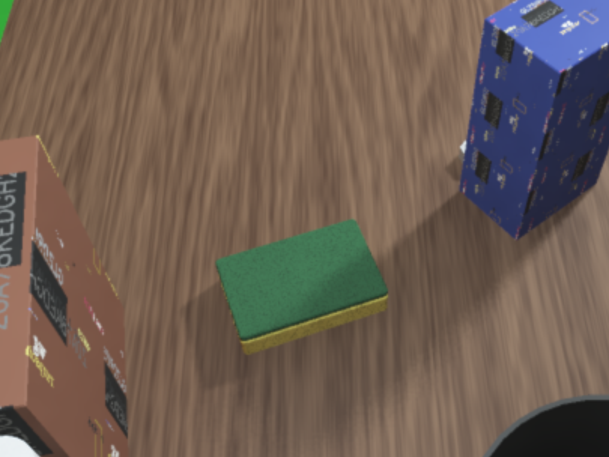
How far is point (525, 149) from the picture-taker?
557mm

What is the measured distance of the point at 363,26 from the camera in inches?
31.31

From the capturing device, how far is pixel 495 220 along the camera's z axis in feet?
2.09

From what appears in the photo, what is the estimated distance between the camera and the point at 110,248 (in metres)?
0.65

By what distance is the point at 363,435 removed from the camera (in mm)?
539

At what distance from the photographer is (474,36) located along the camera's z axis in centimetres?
77.7

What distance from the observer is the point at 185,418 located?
1.825 feet

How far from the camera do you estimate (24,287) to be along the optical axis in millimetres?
400

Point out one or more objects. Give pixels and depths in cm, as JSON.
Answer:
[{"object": "sponge", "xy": [301, 286], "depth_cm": 58.4}, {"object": "box", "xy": [12, 320], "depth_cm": 38.8}]
